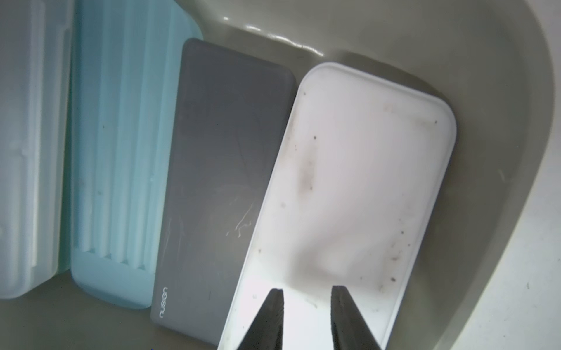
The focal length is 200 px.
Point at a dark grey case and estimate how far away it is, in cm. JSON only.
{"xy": [236, 91], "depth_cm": 11.4}
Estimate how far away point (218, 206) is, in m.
0.126
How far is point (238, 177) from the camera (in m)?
0.122
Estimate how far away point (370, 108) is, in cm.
9.7
